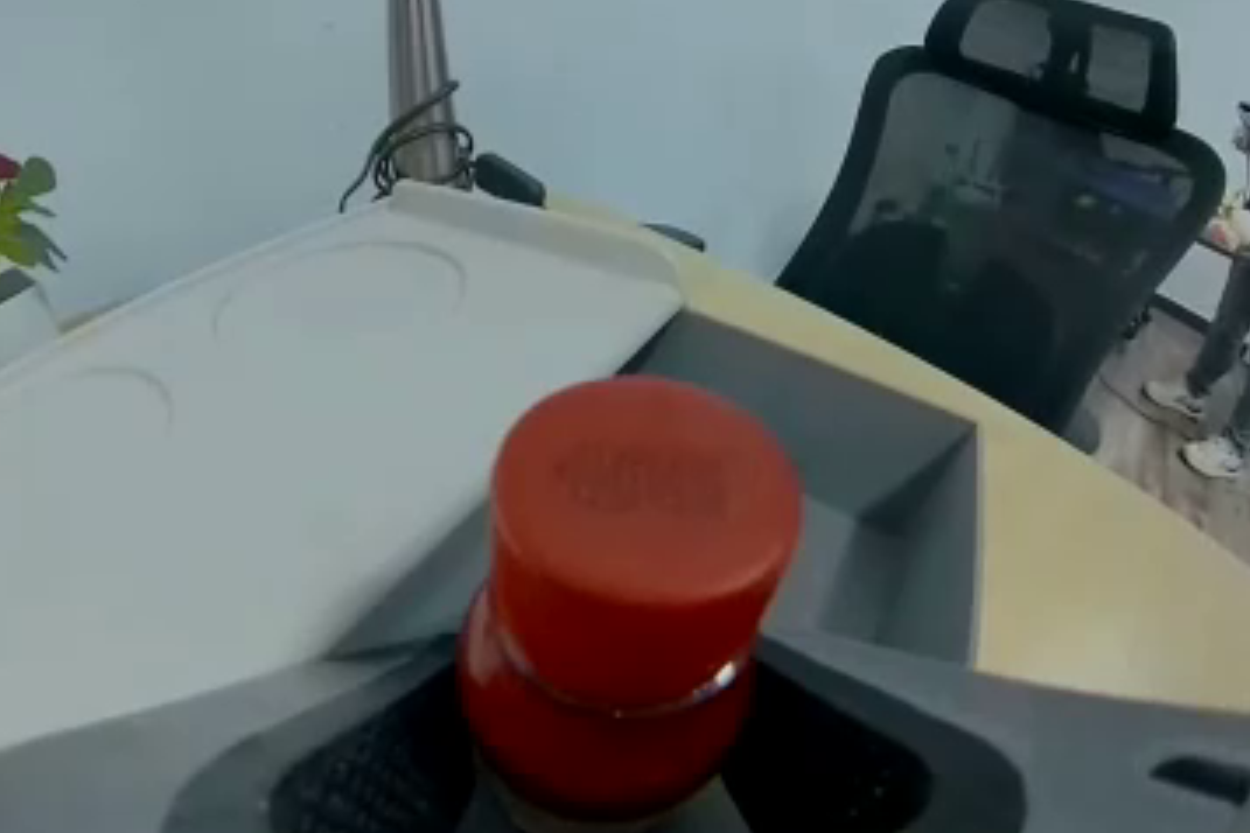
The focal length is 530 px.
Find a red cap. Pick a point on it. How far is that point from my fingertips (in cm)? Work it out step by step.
Where the fingertips would meet: at (624, 619), depth ≈ 11.0 cm
Red cap: at (639, 495), depth ≈ 5.4 cm
Ahead = object depth - fingertip depth = 5.4 - 11.0 = -5.6 cm
Right of the fingertips ≈ -0.3 cm
Down from the fingertips ≈ -4.1 cm
Total distance = sqrt(ahead^2 + right^2 + down^2) = sqrt((-5.6)^2 + (-0.3)^2 + (-4.1)^2) = 6.9 cm
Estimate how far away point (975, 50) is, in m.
0.59
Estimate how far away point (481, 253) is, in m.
0.19
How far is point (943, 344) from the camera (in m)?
0.64
